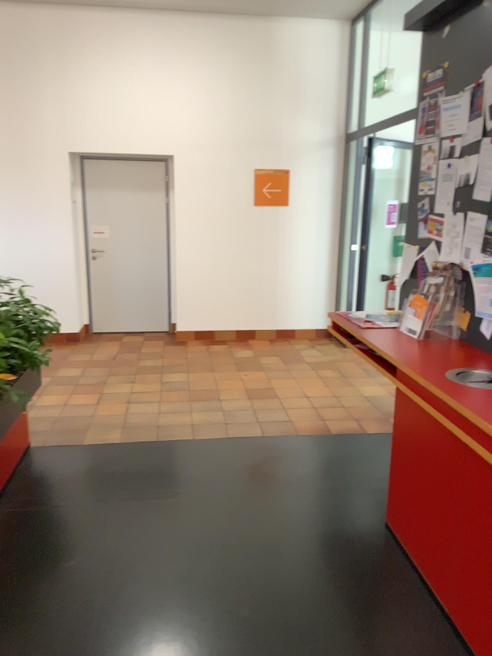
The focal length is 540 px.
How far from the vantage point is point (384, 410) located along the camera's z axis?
14.3 ft

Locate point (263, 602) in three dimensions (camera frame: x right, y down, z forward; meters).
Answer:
(0.08, 1.15, 2.22)

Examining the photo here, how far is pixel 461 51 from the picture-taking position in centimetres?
286

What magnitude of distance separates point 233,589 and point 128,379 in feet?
9.38

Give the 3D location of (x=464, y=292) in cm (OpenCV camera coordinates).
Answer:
(117, -15, 289)

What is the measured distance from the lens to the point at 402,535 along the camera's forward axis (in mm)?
2547

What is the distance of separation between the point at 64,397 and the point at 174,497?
1.81 metres

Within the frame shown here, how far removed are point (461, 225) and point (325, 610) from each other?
2035 millimetres

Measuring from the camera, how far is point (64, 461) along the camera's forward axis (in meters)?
3.35

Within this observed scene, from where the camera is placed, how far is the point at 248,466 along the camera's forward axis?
11.0ft

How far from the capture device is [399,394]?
2605mm

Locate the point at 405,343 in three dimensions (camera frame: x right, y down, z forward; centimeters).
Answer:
(84, 12, 285)

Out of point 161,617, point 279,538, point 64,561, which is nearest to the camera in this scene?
point 161,617

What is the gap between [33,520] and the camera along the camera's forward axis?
8.98 feet

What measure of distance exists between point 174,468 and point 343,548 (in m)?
1.17

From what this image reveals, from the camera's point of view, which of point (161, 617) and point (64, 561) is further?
point (64, 561)

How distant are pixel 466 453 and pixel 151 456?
2.10 m

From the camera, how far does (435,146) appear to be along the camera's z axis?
311 centimetres

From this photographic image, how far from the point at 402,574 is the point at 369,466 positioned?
986 millimetres

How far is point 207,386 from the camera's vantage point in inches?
187

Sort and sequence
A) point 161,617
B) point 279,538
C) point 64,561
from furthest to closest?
point 279,538 → point 64,561 → point 161,617

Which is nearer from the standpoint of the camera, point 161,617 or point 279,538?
point 161,617

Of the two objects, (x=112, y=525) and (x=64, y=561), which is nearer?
(x=64, y=561)
